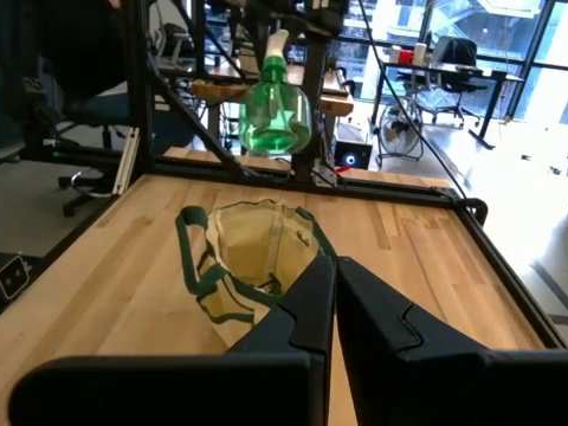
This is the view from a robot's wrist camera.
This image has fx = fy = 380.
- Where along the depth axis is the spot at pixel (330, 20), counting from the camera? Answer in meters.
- About 0.53 m.
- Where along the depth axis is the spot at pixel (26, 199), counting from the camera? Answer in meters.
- About 2.43 m.
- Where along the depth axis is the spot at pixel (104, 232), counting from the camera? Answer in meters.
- About 0.67 m.
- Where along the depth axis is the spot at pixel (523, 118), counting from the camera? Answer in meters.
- About 4.18 m.
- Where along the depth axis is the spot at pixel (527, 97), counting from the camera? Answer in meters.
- About 4.08 m.
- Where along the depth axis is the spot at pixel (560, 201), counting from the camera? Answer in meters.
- About 3.08 m.
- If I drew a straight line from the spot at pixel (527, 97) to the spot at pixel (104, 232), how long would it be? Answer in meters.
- About 4.72 m.
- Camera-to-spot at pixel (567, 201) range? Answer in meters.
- About 3.09 m.
